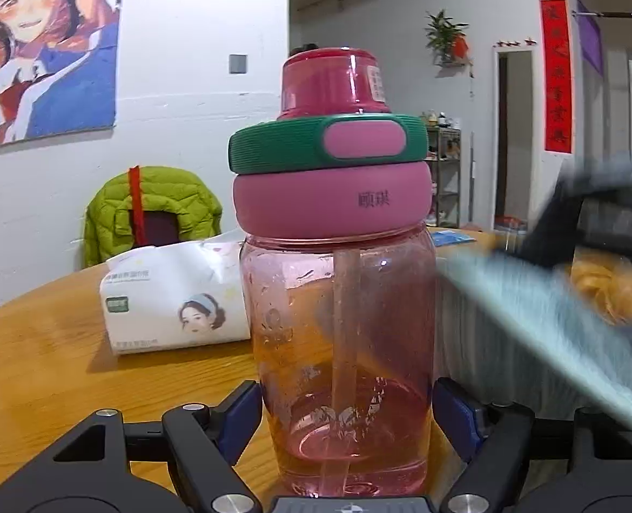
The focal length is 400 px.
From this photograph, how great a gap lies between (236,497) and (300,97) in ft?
0.305

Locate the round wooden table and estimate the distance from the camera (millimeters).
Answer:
(24,359), 316 millimeters

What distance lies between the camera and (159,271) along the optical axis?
32.6cm

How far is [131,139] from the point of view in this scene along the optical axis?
142.4 centimetres

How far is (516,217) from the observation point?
269.6 centimetres

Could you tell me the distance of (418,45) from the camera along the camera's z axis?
291.7cm

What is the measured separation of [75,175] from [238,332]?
1351 millimetres

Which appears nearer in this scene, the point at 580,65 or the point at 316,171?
the point at 316,171

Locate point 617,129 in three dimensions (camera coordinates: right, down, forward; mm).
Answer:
(2808, -1298, 2891)

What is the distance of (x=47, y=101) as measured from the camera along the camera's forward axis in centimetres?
116.6

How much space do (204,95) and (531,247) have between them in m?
1.693

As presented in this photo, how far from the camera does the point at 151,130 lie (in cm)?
146.8

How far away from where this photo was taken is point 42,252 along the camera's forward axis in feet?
4.163

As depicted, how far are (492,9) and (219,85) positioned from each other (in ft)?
7.077

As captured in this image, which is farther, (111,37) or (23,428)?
(111,37)

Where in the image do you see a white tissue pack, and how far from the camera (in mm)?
[170,303], 316 mm

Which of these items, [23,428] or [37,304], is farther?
[37,304]

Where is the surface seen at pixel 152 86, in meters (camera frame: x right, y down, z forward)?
(-0.669, -0.692, 1.426)

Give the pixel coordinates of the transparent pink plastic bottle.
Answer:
[342,321]

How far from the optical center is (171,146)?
1.535 metres
